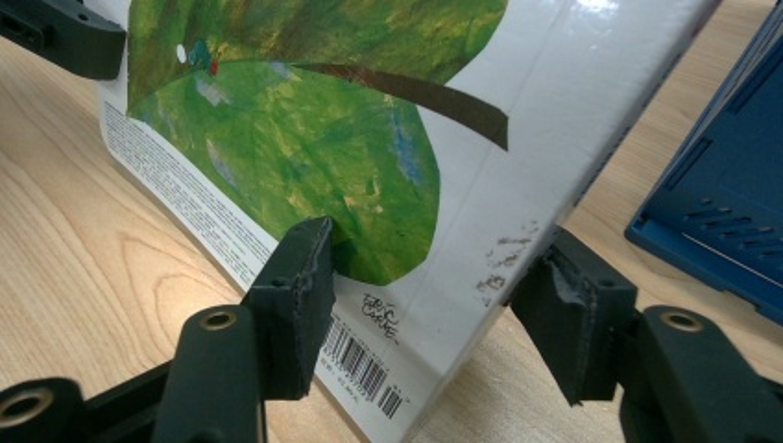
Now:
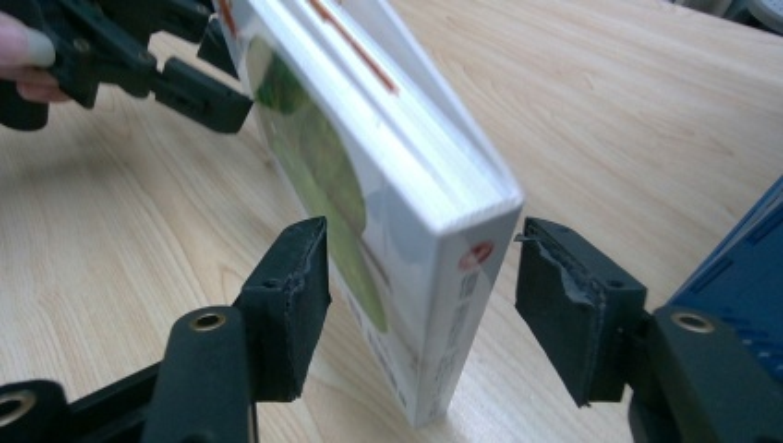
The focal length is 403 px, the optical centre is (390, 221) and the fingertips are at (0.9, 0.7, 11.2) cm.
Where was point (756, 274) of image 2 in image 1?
[738, 149]
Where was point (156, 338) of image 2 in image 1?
[35, 332]
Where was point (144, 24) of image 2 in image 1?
out of view
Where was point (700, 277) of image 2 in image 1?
[675, 170]
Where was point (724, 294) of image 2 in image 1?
[703, 182]
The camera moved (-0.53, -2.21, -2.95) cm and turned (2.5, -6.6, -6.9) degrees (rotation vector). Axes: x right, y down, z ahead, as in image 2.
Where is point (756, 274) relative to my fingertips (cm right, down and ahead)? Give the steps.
In image 1: (738, 149)
Lens distortion: small
Corrected for the turn = (738, 149) rotated by (-2.5, 6.6, 6.9) degrees = (832, 210)
Disparity in x = 832 − 756 = 76 px
Pixels from centre = 832 − 390 = 442 px
Depth = (focal length × move right − pixels from centre × move ahead) / disparity = (403 × (-0.53) − 442 × (-2.95)) / 76 = (-213.59 − (-1303.9)) / 76 = 1090.31 / 76 = 14.3 cm
Right of the camera = (x − centre x) × depth / focal length = (756 − 390) × 14.3 / 403 = 13.0 cm
Down from the camera = (y − centre y) × depth / focal length = (274 − 221) × 14.3 / 403 = 1.9 cm
From the fingertips = (right, down, depth) − fingertips = (13.0, 1.9, 14.3) − (0.9, 0.7, 11.2) = (12.1, 1.2, 3.1) cm
Between the fingers? no
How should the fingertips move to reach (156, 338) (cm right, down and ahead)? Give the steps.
In image 1: (35, 332)
Lens distortion: small
Corrected for the turn = (35, 332) rotated by (-2.5, 6.6, 6.9) degrees = (97, 303)
Disparity in x = 97 − 156 = -59 px
Pixels from centre = 97 − 390 = -293 px
Depth = (focal length × move right − pixels from centre × move ahead) / disparity = (403 × (-0.53) − (-293) × (-2.95)) / (-59) = (-213.59 − 864.35) / (-59) = -1077.94 / (-59) = 18.3 cm
Right of the camera ≈ -10.8 cm
Down from the camera ≈ 5.4 cm
From the fingertips = (right, down, depth) − fingertips = (-10.8, 5.4, 18.3) − (0.9, 0.7, 11.2) = (-11.7, 4.7, 7.1) cm
Between the fingers? no
